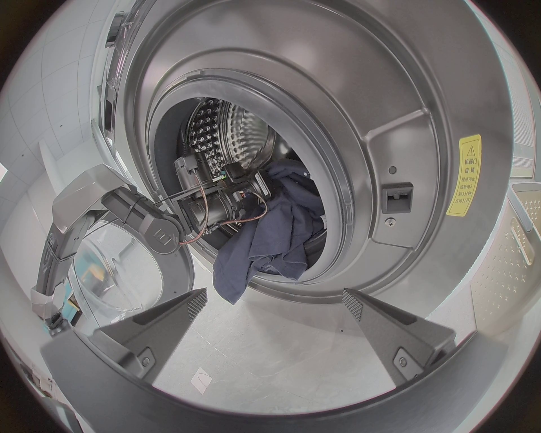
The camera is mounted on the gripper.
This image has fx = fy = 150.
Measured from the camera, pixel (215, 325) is 52.5 centimetres away.
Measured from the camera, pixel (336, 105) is 6.8 centimetres away.
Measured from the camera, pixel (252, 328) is 47.1 centimetres away.
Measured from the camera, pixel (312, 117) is 7.7 centimetres away.
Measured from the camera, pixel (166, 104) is 10.6 centimetres away.
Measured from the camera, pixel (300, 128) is 8.2 centimetres away.
